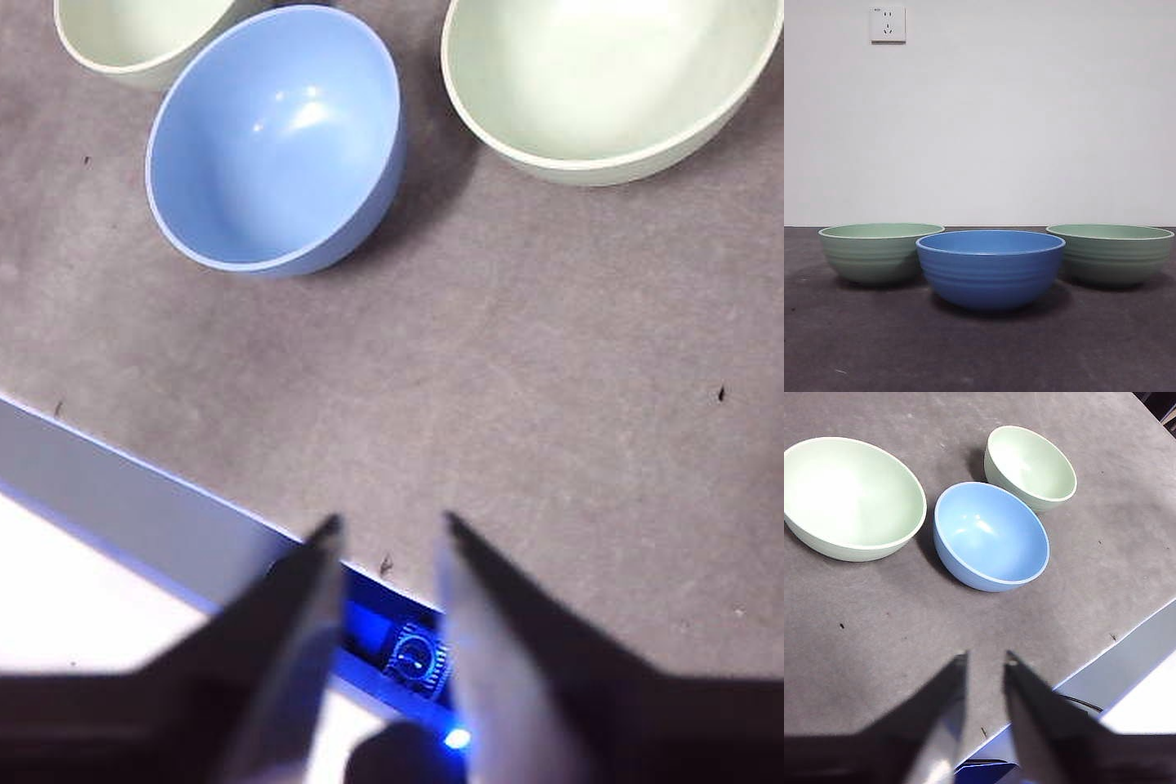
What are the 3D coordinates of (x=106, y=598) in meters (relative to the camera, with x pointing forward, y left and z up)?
(0.397, 0.153, -0.111)

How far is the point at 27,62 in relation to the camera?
502mm

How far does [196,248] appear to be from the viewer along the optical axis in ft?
1.167

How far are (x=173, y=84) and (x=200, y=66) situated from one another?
0.053 feet

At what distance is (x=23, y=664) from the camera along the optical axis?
410 millimetres

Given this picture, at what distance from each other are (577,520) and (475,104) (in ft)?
0.627

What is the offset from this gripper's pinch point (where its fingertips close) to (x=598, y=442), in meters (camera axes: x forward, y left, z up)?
(0.184, -0.089, 0.004)

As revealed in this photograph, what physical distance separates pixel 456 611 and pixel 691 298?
0.820 ft

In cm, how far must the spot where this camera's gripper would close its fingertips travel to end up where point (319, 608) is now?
3.5

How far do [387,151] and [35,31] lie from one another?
333 millimetres

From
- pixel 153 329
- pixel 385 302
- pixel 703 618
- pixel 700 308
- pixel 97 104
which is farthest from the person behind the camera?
pixel 97 104

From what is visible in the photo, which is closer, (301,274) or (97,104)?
(301,274)

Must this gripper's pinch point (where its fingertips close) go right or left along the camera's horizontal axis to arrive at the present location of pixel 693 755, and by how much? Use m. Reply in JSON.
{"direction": "right", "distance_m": 0.022}

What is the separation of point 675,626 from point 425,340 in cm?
16.5

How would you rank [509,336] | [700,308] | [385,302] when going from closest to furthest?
[700,308]
[509,336]
[385,302]

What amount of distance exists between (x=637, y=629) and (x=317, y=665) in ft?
0.753

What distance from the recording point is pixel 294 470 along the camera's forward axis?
0.366 m

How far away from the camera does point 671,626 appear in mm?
292

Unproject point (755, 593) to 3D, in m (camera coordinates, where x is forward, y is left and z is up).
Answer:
(0.285, -0.140, -0.078)

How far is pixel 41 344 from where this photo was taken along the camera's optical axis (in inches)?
17.37

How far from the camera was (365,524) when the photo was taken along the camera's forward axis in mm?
347

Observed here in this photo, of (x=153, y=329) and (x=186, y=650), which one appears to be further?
(x=153, y=329)

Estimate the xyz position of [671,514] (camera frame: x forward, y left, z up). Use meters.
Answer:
(0.301, -0.114, -0.050)

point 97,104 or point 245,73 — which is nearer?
point 245,73

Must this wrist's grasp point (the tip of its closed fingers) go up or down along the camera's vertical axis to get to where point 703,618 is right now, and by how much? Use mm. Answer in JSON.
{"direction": "down", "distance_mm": 63}

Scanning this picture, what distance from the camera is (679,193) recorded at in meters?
0.330

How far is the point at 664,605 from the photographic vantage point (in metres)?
0.295
